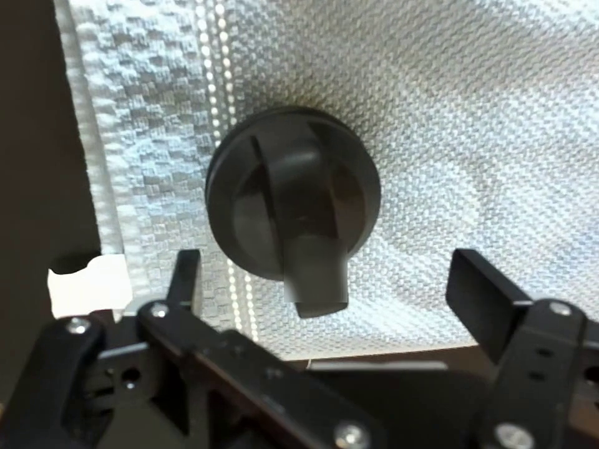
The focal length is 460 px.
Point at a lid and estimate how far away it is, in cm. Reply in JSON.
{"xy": [293, 194], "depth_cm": 17.0}
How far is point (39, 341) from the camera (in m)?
0.103
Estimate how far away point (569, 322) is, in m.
0.111
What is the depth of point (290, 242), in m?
0.175
